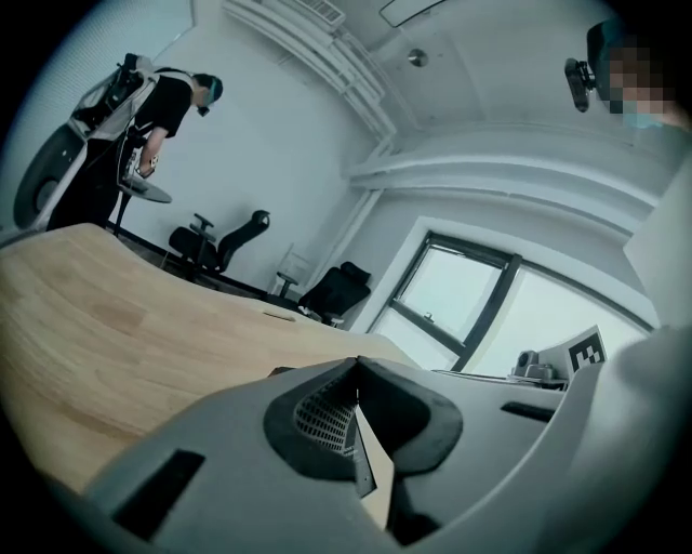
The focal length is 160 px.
From the camera, how far is the spot at column 284, row 167?
(1) 248cm
(2) 387cm
(3) 102cm
(4) 160cm
Answer: (4) 160cm
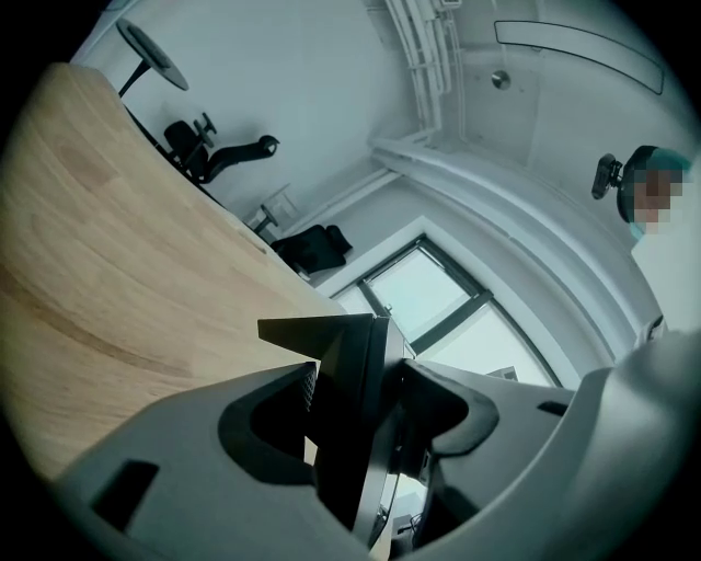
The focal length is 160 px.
From the camera, how far is the spot at column 285, row 146?
(1) 76cm
(2) 42cm
(3) 138cm
(4) 23cm
Answer: (3) 138cm
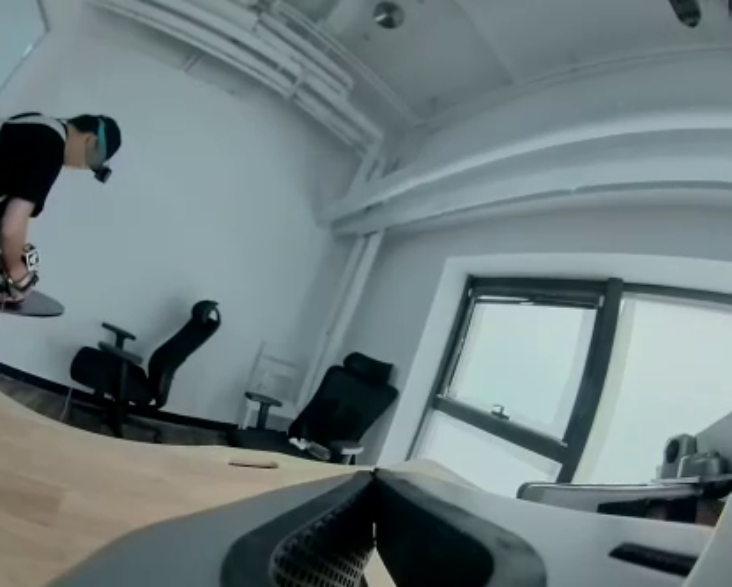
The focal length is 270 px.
From the camera, how far is the spot at column 573, row 301?
(1) 123cm
(2) 1093cm
(3) 255cm
(4) 527cm
Answer: (1) 123cm
